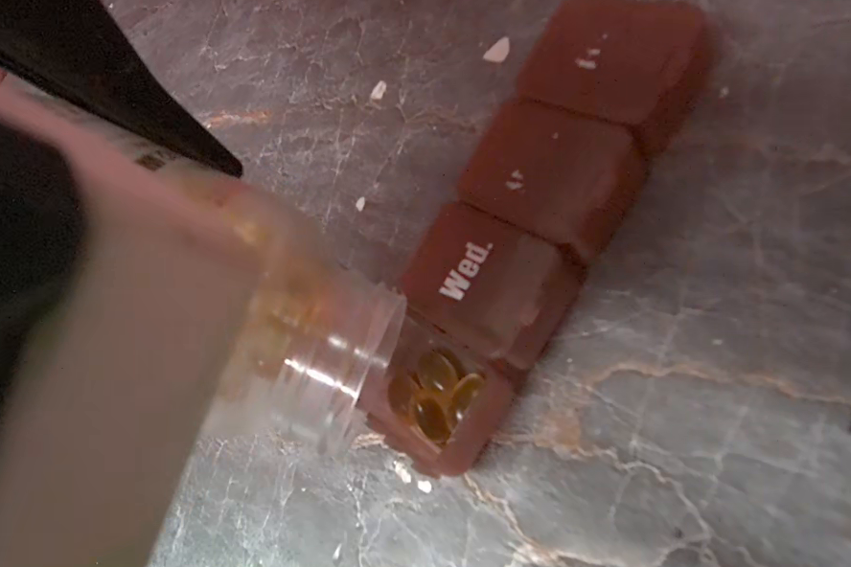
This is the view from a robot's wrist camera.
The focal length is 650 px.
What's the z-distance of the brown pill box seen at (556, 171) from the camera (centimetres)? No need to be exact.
15
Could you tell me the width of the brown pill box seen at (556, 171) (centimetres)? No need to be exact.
3
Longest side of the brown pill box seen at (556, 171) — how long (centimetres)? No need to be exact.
4
